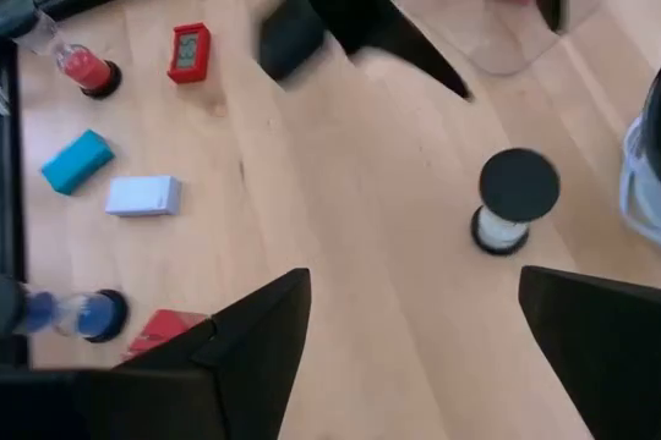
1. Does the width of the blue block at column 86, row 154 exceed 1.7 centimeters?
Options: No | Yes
Yes
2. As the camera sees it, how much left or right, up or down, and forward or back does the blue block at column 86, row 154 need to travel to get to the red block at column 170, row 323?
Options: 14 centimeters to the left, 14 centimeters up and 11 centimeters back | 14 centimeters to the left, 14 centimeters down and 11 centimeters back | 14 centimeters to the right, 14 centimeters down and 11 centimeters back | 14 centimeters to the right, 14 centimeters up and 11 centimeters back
14 centimeters to the right, 14 centimeters down and 11 centimeters back
